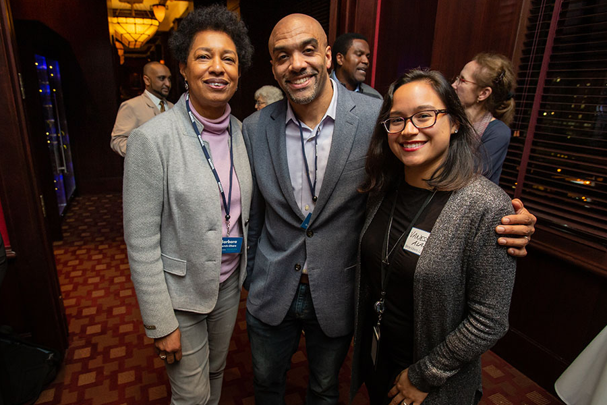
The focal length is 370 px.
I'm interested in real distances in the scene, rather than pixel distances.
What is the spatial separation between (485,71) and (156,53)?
1430 centimetres

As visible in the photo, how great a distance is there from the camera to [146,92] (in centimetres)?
395

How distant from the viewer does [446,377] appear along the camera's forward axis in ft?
3.72

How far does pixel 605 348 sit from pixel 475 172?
1188mm

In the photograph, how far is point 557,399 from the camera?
2.24 m

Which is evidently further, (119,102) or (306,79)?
(119,102)

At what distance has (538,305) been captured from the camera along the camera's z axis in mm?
2369

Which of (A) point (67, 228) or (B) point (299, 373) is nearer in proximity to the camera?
(B) point (299, 373)

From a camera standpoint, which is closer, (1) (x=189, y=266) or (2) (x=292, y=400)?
(1) (x=189, y=266)

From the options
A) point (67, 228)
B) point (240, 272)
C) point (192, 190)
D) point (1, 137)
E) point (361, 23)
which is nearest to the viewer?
point (192, 190)

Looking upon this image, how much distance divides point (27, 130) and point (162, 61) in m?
10.7

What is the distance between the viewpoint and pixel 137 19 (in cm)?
726

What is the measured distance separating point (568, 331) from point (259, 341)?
184 cm

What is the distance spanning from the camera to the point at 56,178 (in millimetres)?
5189

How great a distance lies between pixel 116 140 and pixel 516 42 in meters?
3.45

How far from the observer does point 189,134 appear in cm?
137

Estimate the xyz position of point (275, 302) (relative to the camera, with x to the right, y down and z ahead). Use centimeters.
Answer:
(-12, 42, 157)

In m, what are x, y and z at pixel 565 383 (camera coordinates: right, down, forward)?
(1.27, 0.88, 1.80)

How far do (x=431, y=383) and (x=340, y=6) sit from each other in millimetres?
3036

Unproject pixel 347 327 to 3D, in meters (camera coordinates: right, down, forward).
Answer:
(0.19, 0.53, 1.58)

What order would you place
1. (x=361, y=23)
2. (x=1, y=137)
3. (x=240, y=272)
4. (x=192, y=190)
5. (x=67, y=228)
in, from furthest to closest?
(x=67, y=228) → (x=361, y=23) → (x=1, y=137) → (x=240, y=272) → (x=192, y=190)

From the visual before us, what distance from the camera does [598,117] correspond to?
7.09ft

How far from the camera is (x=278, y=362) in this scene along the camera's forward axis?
5.58 ft
